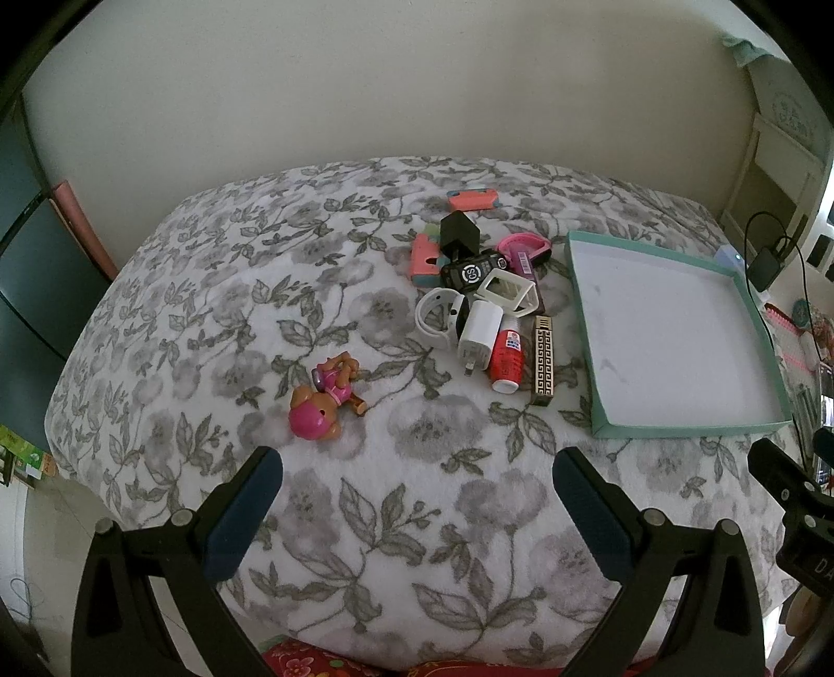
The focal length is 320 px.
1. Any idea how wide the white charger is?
Close to 2.7 centimeters.
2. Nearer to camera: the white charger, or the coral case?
The white charger is nearer the lens.
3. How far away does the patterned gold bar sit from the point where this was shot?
About 25.1 centimeters from the camera.
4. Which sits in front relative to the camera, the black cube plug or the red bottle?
I'd say the red bottle.
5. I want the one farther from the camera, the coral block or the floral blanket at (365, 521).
The coral block is the farther one.
